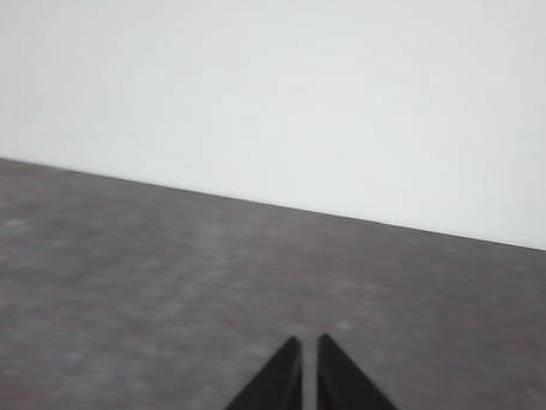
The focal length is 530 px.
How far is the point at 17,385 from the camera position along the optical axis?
388mm

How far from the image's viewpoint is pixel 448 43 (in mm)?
634

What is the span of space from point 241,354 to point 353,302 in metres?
0.14

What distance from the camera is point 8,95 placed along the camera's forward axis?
818mm

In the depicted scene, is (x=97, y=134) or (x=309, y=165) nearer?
(x=309, y=165)

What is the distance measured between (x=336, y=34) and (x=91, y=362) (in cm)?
46.6

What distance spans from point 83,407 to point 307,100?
1.524 feet

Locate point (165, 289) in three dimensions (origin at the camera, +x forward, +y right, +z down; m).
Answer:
(0.529, -0.105, 0.083)

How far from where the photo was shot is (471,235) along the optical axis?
70.9 centimetres

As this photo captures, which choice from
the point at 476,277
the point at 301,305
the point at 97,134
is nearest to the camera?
the point at 301,305

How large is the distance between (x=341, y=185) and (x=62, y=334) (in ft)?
1.35

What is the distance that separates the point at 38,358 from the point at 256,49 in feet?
1.48

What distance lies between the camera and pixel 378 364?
44.0 centimetres

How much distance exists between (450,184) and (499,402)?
34.5 centimetres

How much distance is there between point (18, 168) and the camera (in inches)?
32.73

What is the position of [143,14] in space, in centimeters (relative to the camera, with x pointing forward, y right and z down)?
(72.0, -16.7, -24.7)

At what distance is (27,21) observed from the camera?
0.77 meters

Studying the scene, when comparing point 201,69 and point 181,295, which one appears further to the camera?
point 201,69

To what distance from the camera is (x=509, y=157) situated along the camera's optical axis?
0.66 m

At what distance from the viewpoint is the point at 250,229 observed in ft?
2.26

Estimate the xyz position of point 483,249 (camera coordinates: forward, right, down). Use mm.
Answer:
(685, 277, 58)

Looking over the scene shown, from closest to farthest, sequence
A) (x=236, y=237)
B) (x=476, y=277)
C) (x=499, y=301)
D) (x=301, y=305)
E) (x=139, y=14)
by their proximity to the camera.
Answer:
(x=301, y=305) → (x=499, y=301) → (x=476, y=277) → (x=236, y=237) → (x=139, y=14)

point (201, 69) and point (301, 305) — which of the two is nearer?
point (301, 305)
